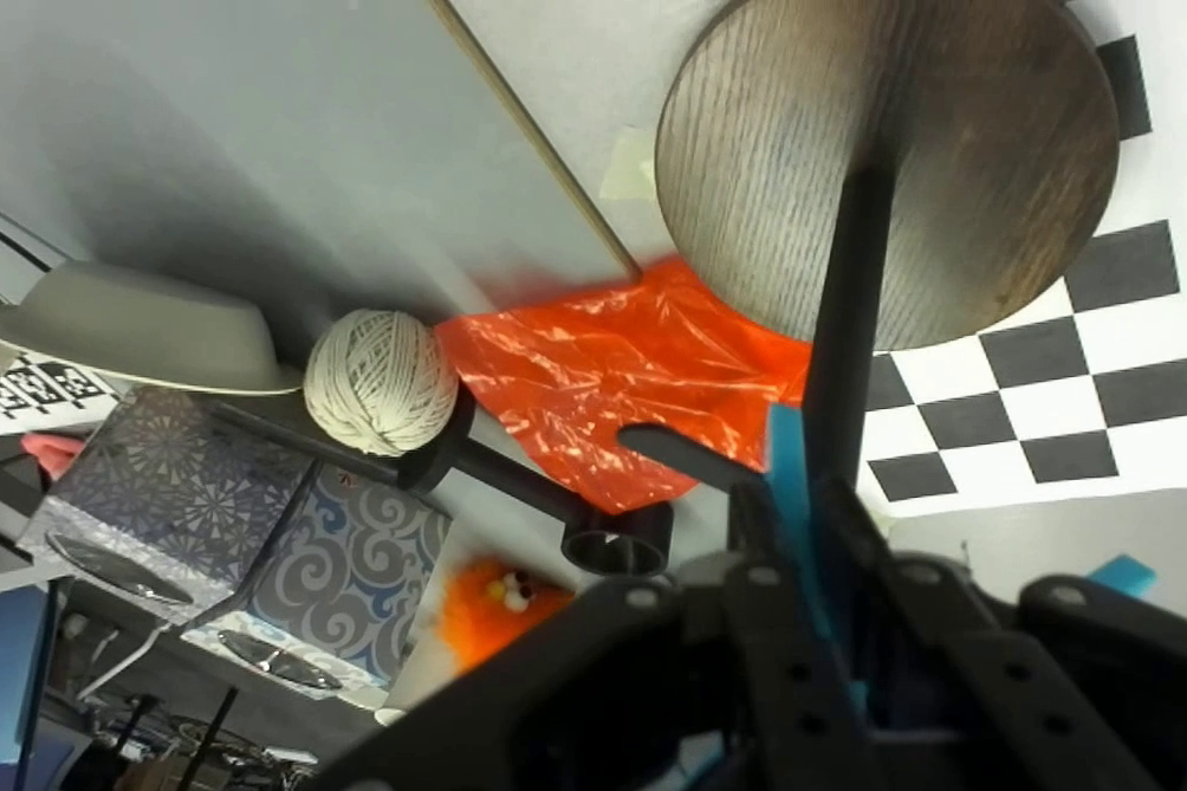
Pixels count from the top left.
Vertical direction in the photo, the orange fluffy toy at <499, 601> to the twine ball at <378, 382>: up.
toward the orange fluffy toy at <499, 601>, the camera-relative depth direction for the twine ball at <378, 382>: farther
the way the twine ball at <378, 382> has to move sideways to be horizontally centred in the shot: right.
